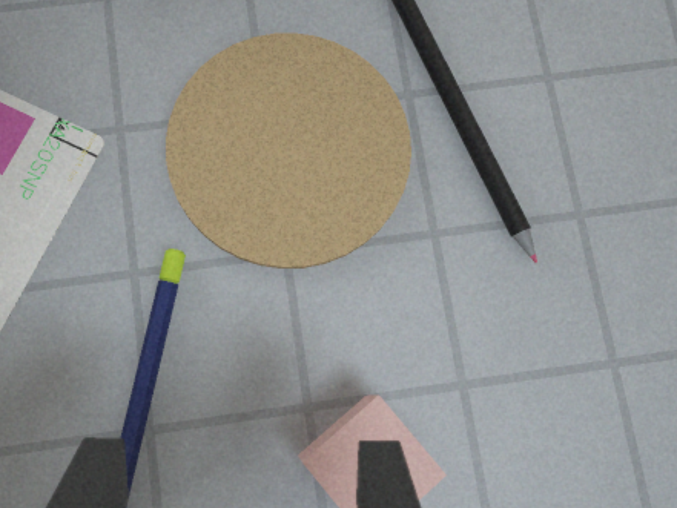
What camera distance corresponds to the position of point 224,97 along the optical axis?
0.270 metres

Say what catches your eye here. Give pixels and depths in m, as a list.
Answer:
- coaster (287,151): 0.268 m
- block (341,453): 0.225 m
- pen (455,103): 0.274 m
- pencil (149,362): 0.247 m

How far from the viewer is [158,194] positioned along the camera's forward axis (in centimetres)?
26.5

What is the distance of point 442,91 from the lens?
276 mm

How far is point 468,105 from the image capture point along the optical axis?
0.927 ft

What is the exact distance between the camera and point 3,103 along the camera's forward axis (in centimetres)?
26.5

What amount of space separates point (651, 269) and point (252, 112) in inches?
5.99

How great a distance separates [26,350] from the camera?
250mm

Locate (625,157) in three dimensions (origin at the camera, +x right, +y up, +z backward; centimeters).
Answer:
(10.5, 3.6, -28.4)

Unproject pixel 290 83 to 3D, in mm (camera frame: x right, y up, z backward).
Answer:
(-17, 62, -273)

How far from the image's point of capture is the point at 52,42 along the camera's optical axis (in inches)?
10.71

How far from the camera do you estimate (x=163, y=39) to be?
276mm

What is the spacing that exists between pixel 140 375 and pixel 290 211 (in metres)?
0.075
